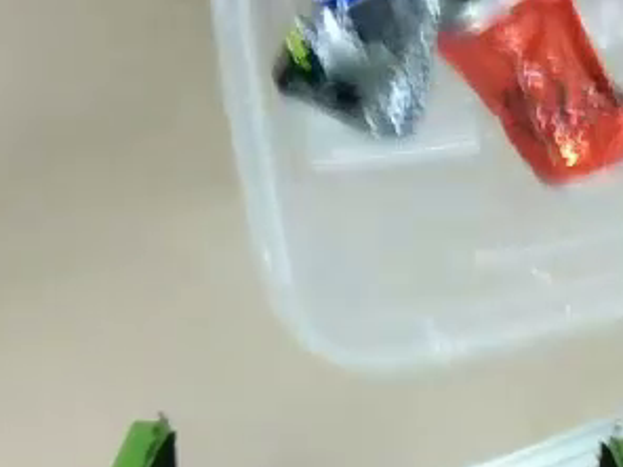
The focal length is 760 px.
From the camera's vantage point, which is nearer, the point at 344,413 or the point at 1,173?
the point at 1,173

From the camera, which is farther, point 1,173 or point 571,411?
point 571,411

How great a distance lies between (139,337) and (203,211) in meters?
0.086

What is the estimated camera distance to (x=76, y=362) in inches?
16.80

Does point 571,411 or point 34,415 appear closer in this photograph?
point 34,415

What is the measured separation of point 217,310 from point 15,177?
0.137m

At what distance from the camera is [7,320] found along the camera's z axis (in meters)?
0.406

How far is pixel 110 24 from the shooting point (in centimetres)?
35.5

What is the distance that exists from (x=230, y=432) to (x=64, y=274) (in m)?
0.150

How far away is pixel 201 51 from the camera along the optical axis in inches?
14.58

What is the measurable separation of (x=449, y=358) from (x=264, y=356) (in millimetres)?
120

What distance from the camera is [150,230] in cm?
40.4

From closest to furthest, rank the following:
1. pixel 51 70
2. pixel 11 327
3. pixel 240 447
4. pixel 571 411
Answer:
pixel 51 70
pixel 11 327
pixel 240 447
pixel 571 411

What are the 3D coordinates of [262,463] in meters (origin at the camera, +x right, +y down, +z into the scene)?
(-0.034, 0.152, 0.490)

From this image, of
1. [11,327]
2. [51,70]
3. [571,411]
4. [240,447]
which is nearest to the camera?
[51,70]

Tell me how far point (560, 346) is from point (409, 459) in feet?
0.436

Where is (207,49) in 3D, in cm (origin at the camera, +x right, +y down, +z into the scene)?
(-5.2, -9.2, 37.1)

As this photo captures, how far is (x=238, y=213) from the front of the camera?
1.352 ft

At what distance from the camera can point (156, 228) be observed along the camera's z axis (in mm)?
404

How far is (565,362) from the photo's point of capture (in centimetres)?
51.3

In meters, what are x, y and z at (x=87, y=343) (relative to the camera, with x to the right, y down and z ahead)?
(-0.129, 0.063, 0.424)

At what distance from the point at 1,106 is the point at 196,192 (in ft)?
0.369

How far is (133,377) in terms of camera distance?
17.28 inches
